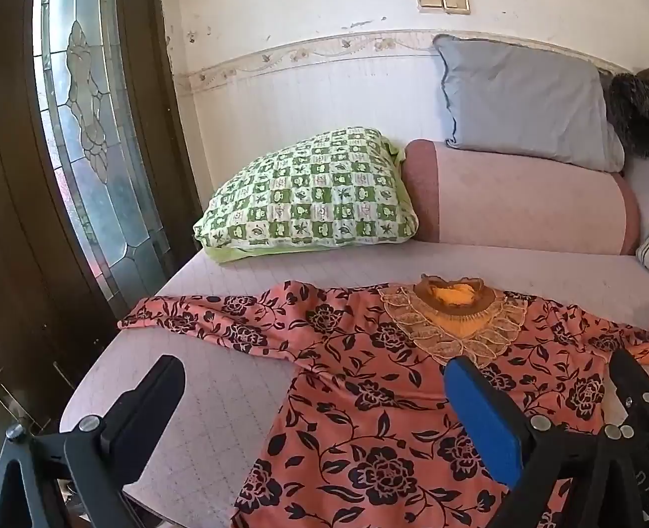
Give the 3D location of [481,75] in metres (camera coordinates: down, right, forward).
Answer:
(-0.545, 0.461, 0.669)

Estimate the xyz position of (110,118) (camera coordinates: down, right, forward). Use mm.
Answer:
(-525, -763, 796)

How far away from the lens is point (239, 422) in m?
0.354

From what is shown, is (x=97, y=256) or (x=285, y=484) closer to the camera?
(x=285, y=484)

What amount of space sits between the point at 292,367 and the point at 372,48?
99.4cm

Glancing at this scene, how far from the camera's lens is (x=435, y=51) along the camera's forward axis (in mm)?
764

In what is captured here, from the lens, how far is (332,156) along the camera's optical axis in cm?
72.2

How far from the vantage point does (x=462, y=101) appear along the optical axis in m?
0.727

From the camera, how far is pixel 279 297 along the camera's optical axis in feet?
1.784

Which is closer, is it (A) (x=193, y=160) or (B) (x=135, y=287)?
(B) (x=135, y=287)

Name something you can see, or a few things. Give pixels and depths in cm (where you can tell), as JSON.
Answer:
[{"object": "pale pink bed", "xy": [214, 406], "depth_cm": 37.7}, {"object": "lace collar", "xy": [465, 335]}]

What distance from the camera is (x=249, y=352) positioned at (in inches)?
18.13

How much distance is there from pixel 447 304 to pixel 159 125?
120.6cm

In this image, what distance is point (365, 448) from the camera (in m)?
0.296

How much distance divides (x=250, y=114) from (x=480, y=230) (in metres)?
0.950

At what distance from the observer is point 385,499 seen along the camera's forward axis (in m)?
0.242

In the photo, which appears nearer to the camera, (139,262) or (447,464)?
(447,464)

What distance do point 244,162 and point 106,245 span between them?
0.656 metres
